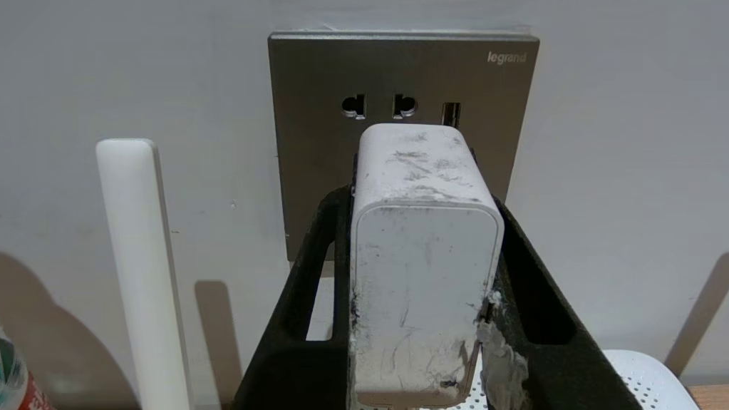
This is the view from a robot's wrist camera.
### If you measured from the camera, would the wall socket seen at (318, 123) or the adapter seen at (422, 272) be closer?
adapter

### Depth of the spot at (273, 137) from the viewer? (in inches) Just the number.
6.9

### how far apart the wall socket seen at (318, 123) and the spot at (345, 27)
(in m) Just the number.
0.033

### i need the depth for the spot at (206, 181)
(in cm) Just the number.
18.1

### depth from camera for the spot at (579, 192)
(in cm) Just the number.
19.7

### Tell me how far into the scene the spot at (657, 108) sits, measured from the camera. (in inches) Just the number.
7.2

